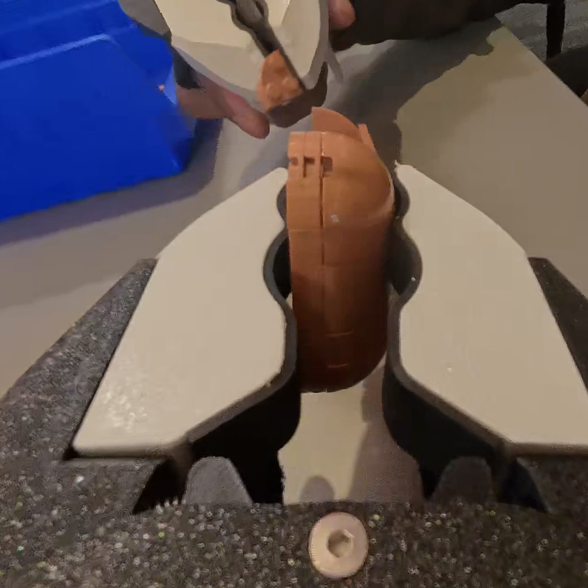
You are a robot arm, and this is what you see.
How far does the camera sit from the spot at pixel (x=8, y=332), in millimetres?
285 millimetres.
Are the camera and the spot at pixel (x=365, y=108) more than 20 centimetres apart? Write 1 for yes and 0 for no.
1
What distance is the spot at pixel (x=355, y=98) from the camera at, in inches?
13.4 inches.
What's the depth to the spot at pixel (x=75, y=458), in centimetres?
7.0 centimetres.
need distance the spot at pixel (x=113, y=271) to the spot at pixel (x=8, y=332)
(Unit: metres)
0.059 metres.
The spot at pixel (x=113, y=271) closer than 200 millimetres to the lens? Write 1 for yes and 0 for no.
0
